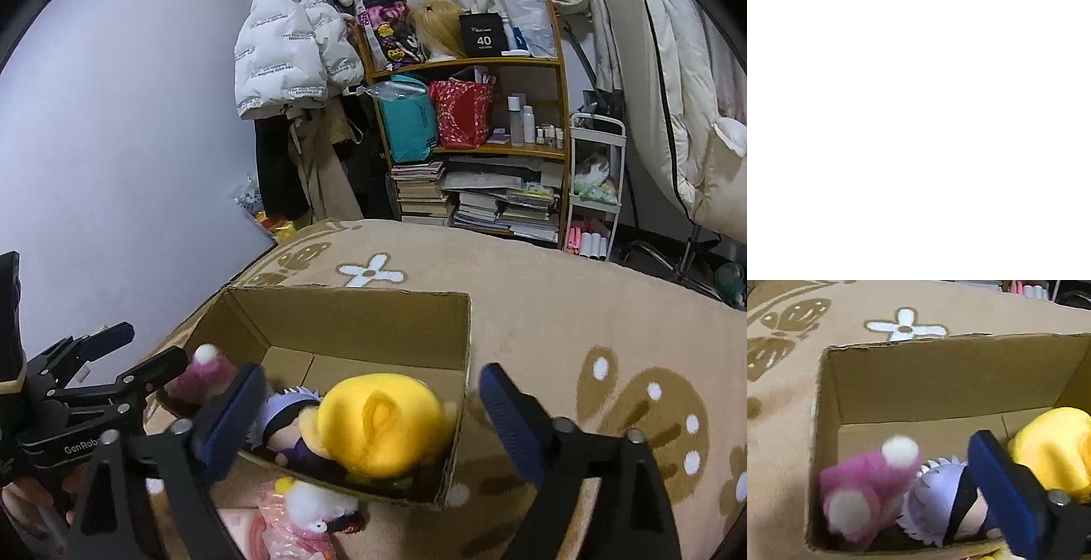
Given the cardboard box at (961, 369) and the pink plush at (867, 493), the farther one from the lens is the cardboard box.
The spot at (880, 288) is at a depth of 19 in.
The range from the camera to the spot at (974, 393) is 11 in.
The actual distance between the pink plush at (867, 493) and the cardboard box at (961, 369) is close to 5 in.
The spot at (895, 337) lies at roughly 15 in from the camera.
